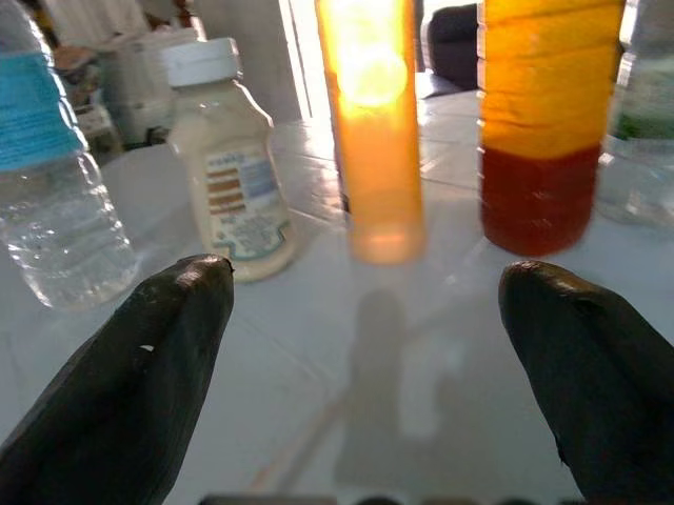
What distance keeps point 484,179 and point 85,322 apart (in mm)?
260

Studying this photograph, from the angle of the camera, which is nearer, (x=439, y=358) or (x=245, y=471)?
(x=245, y=471)

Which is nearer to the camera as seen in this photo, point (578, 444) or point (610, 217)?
point (578, 444)

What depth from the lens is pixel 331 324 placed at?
225mm

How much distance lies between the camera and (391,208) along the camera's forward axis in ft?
0.82

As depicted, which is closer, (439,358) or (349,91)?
(439,358)

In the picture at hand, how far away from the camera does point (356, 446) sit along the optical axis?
0.16m

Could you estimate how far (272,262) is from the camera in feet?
0.88

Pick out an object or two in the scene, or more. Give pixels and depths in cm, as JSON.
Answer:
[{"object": "cream bottle", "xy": [226, 175], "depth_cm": 23.6}, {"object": "yellow squeeze bottle", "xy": [375, 136], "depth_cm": 23.1}]

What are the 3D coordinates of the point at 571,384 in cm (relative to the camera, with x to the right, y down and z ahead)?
(4.0, 2.3, 7.3)

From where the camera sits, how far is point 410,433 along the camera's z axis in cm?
16.0

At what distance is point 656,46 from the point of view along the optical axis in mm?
231

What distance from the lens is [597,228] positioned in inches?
10.65

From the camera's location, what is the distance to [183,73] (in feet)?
0.71

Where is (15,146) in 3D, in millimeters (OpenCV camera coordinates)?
(-171, -54, 223)

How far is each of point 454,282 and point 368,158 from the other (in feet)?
0.28

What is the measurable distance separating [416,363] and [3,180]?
234 mm

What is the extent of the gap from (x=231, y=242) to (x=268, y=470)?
13.6 centimetres
